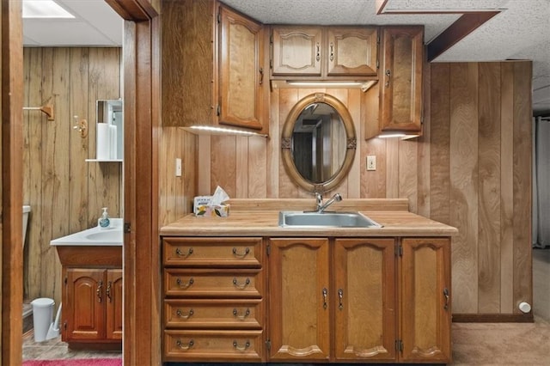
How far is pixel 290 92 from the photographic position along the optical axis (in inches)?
99.1

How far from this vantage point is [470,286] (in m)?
2.54

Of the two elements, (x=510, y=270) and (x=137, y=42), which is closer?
(x=137, y=42)

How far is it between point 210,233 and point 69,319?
3.69ft

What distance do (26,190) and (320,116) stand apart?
236 centimetres

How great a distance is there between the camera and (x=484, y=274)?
8.32 ft

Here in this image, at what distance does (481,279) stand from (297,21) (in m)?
2.34

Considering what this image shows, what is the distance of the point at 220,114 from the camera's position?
75.9 inches

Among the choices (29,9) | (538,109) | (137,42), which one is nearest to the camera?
(137,42)

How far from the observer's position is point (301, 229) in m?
1.84

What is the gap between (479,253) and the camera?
254 centimetres

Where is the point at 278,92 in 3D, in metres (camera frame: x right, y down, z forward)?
(0.03, -0.69, 2.52)

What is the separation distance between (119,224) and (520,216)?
309 centimetres

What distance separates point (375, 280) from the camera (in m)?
1.84

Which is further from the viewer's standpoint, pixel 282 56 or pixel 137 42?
pixel 282 56

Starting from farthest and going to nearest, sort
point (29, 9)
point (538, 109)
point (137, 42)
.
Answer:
point (538, 109) > point (29, 9) > point (137, 42)

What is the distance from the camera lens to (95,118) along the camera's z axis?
2.55 m

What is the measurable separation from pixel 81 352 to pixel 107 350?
0.17 metres

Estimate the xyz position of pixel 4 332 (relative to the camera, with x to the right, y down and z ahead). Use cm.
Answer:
(-68, 38, 83)

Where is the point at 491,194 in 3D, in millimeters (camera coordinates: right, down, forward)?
(1681, 90, 2545)

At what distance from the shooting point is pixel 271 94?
8.20ft

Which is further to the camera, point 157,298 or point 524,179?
point 524,179

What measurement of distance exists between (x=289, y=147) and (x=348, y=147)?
0.46m
